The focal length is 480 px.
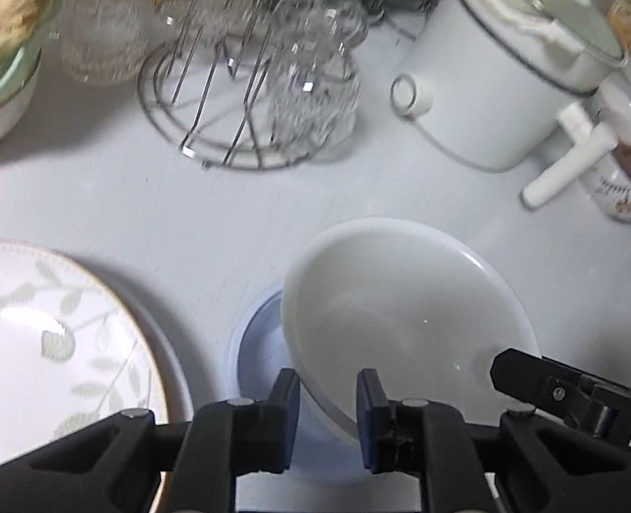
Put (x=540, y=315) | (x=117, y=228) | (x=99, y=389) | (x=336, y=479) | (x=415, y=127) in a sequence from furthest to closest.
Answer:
1. (x=415, y=127)
2. (x=540, y=315)
3. (x=117, y=228)
4. (x=336, y=479)
5. (x=99, y=389)

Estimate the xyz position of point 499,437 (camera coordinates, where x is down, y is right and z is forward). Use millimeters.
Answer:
(39, 39, 93)

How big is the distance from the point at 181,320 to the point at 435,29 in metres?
0.332

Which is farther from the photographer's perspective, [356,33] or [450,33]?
[450,33]

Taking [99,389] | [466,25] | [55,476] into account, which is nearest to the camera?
[55,476]

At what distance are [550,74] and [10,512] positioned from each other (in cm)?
41.8

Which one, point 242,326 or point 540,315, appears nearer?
point 242,326

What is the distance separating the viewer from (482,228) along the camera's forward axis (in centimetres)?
42.5

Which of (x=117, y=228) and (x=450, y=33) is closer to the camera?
(x=117, y=228)

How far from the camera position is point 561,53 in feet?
1.055

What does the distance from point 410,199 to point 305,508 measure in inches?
10.37

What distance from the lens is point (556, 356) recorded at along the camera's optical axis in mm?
386

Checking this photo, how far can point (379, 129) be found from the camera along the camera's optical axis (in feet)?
1.430

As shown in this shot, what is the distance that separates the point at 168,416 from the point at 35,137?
0.777ft

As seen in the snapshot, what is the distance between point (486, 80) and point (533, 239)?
0.168m

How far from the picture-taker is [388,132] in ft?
1.439

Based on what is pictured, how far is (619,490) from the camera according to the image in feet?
0.190

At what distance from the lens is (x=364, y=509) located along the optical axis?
10.59 inches

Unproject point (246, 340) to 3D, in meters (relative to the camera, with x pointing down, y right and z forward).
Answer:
(0.052, -0.043, 0.297)

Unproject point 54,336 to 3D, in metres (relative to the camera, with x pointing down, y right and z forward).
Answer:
(0.042, -0.141, 0.230)

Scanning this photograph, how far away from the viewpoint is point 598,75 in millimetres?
343

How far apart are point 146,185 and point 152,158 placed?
25 mm

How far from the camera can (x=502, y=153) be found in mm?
441
